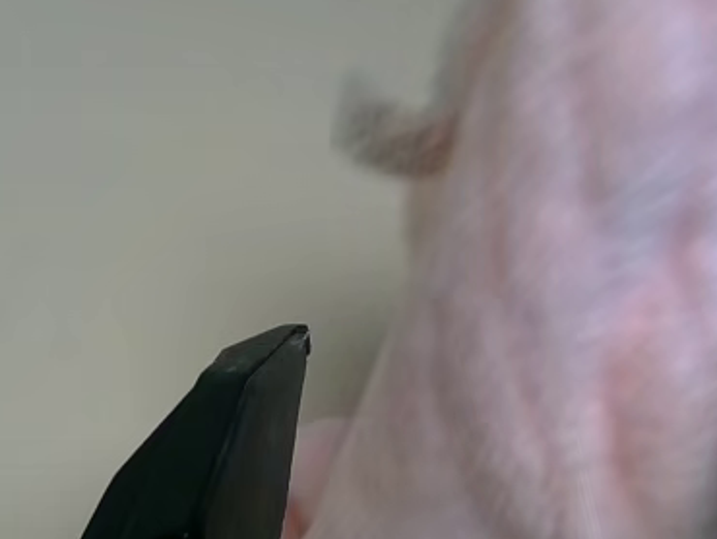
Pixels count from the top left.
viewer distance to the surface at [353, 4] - 575 millimetres
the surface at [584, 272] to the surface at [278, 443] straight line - 50 millimetres
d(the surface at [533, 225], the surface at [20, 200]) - 297 millimetres
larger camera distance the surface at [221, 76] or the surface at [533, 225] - the surface at [221, 76]
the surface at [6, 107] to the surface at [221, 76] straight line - 118 millimetres
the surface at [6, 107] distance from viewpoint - 392 millimetres
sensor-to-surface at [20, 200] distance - 352 millimetres
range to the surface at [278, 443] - 107 millimetres
